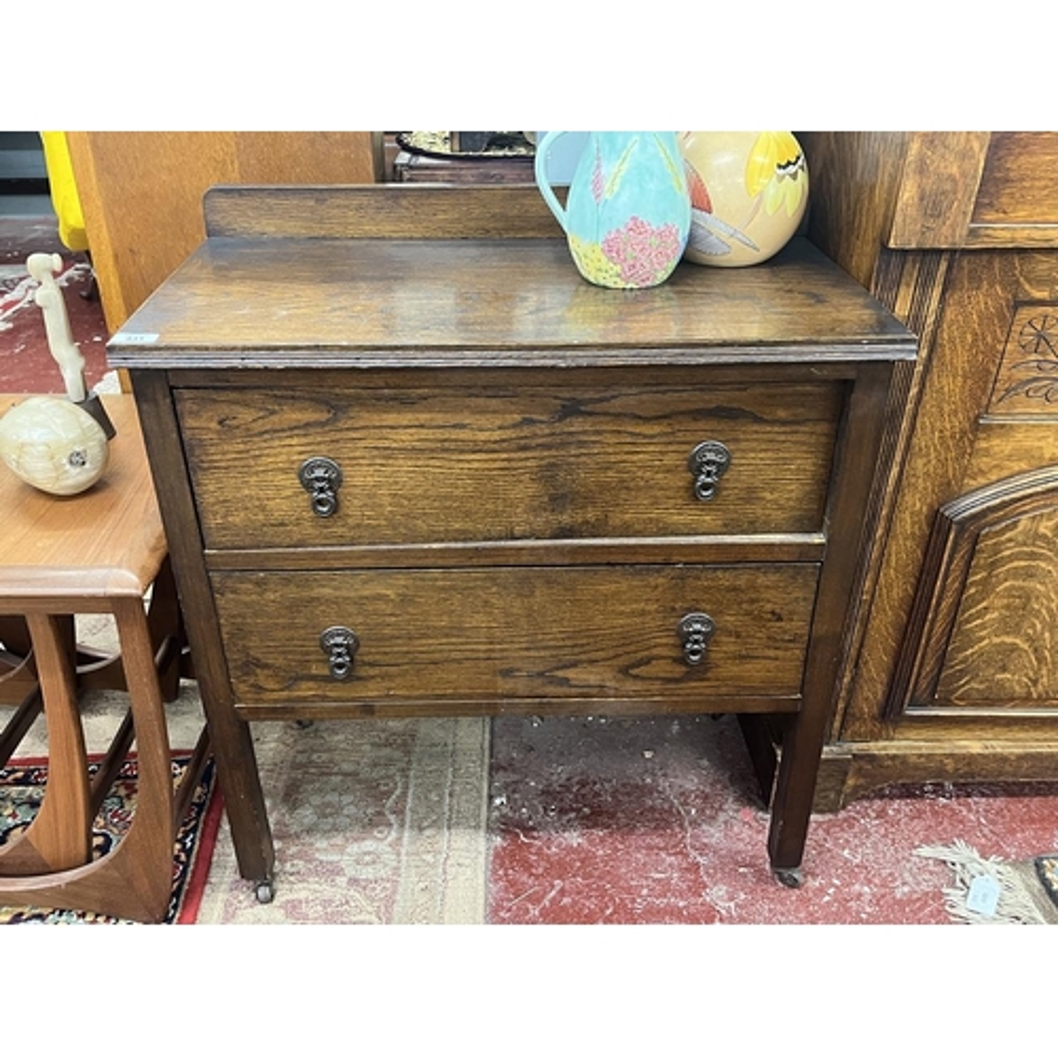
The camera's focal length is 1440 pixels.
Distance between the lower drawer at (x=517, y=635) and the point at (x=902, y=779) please 0.63 metres.
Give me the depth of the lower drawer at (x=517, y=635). 1.61 metres.
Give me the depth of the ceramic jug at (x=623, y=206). 1.50 metres.
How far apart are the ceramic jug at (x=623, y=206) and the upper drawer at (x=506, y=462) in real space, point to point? 0.29 metres.
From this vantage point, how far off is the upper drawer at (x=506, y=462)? 1.50 metres.
